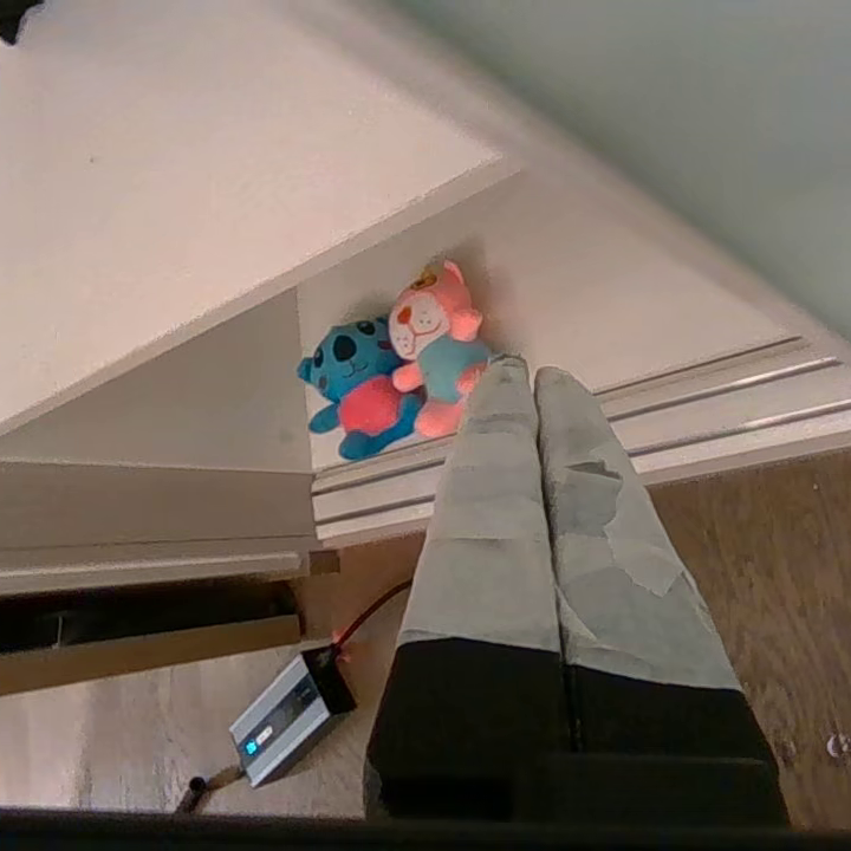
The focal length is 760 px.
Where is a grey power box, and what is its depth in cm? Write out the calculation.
Location: (305, 701)
Edge pixels: (267, 687), (316, 741)
Size in the image = √((316 − 267)² + (741 − 687)²) = 73 px
Actual size ≈ 11.1 cm
Depth = focal length × actual size ÷ size in the image = 760 × 11.1 ÷ 73 = 115.6 cm
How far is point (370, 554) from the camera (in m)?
1.10
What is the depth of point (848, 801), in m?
0.72
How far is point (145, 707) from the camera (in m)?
1.42
